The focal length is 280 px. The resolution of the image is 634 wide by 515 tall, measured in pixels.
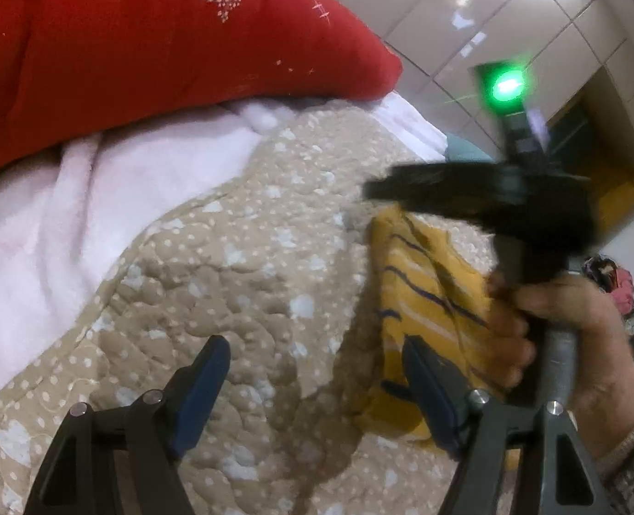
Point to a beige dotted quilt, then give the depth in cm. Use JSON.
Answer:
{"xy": [237, 286], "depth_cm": 14.4}

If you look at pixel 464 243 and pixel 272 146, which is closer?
pixel 272 146

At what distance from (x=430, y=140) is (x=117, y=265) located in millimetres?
946

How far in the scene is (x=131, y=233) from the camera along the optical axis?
126 mm

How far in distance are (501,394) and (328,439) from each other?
10.6cm

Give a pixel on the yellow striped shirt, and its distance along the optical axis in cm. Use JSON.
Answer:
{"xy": [430, 286], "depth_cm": 19.1}

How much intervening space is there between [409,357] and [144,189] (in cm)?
16.6

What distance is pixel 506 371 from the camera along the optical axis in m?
0.130

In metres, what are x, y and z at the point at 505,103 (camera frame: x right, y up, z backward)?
(0.108, 0.089, -0.118)

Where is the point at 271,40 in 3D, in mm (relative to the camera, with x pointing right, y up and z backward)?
(-38, 182, -184)

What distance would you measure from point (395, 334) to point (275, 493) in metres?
0.104

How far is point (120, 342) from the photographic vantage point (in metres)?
0.093

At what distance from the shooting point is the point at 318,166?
250mm

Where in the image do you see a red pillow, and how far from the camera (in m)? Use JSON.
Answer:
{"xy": [159, 48], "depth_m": 0.114}

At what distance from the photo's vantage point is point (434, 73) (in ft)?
5.038

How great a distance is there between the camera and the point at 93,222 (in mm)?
116

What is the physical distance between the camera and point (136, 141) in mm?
158

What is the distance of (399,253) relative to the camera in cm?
19.7

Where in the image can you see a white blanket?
(44,231)

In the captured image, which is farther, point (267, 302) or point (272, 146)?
point (272, 146)

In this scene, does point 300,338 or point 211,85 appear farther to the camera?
point 211,85
